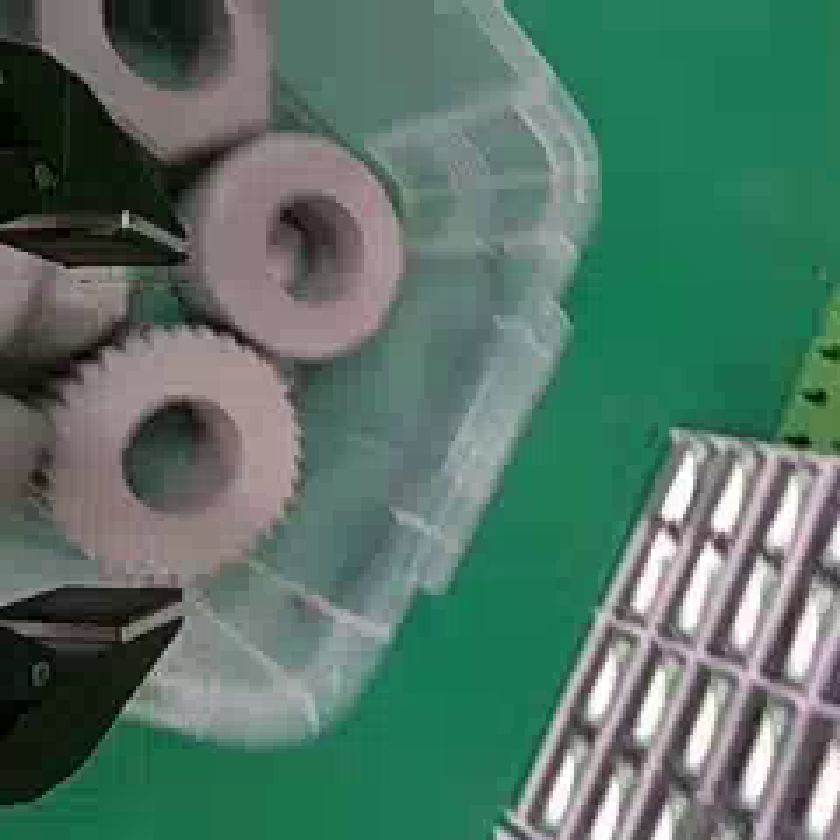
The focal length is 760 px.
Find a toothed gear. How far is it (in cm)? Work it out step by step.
Position in the image: (173, 544)
Opposite edges: (54, 456), (299, 456)
Span in the image = 299 - 54 = 245 px
Actual span ≈ 9.8 cm
Distance = focal length · actual span / span in the image = 760 · 9.8 / 245 = 30.4 cm
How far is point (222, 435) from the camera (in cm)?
33.9
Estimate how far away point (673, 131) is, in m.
0.59
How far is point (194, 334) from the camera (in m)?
0.31
